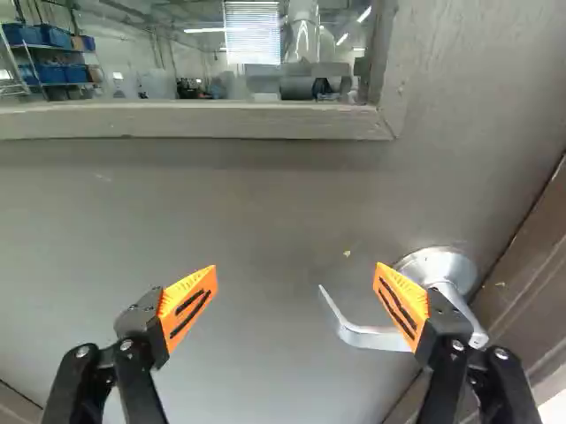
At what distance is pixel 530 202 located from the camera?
179mm

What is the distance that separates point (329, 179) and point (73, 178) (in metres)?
0.22

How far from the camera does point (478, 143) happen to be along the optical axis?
0.16 metres

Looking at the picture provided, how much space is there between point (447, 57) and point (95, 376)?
26.8 cm

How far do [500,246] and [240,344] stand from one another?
33.3cm

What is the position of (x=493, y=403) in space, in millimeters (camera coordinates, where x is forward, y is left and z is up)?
(90, -91, -82)

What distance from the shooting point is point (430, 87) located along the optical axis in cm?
14.1

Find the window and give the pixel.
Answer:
[159,66]

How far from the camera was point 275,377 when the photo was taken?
1.145 feet

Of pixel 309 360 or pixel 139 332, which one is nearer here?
pixel 139 332

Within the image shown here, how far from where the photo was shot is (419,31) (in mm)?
126

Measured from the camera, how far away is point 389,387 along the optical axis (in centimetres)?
35.8

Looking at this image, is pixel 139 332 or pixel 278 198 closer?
pixel 139 332

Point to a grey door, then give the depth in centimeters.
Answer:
[265,203], 18.9 centimeters

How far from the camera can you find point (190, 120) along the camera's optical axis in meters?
0.15

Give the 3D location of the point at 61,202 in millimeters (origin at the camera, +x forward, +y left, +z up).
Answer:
(192, 216, 18)

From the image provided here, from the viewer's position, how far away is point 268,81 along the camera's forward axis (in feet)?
0.49

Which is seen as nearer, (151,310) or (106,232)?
(151,310)
